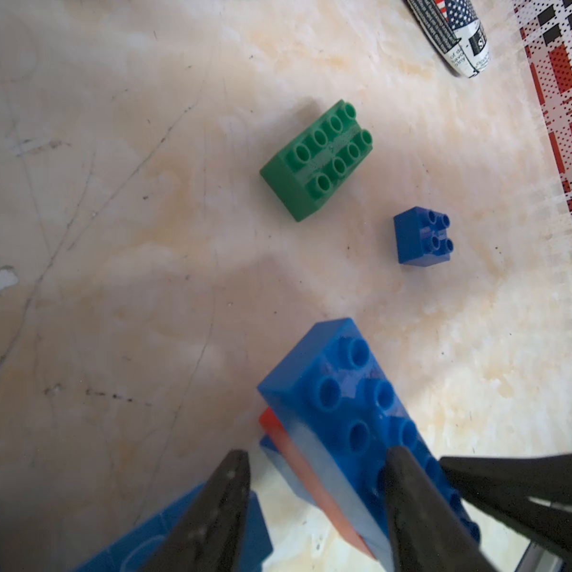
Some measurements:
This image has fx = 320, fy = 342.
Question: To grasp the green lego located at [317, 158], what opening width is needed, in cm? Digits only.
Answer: 3.0

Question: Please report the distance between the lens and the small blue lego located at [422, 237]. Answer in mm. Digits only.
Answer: 207

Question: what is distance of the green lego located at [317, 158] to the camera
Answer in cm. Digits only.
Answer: 16.2

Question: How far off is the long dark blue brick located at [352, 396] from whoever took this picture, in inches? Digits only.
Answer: 4.0

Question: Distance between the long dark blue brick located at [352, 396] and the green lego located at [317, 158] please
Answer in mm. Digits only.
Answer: 111

